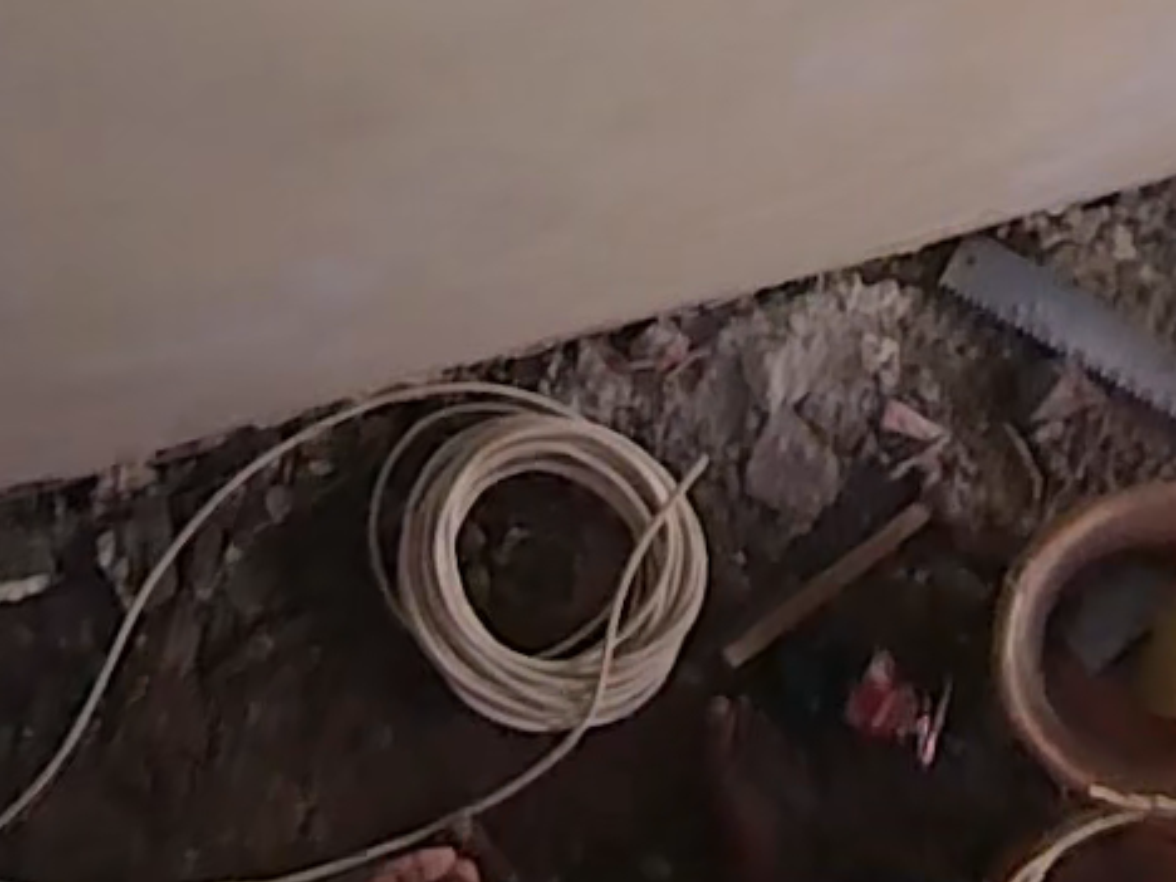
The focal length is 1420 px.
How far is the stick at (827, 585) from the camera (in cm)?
145.2
